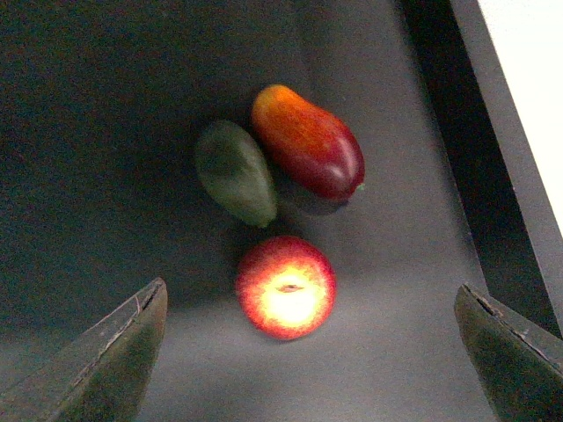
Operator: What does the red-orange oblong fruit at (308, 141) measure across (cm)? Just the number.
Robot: 6.7
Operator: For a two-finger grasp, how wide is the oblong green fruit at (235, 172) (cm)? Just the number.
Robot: 5.7
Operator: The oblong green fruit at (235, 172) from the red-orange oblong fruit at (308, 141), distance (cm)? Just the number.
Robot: 6.7
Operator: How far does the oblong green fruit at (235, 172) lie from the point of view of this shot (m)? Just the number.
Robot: 0.294
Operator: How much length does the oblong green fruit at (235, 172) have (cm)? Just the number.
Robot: 10.3
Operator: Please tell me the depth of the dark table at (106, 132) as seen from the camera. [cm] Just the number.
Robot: 33.6
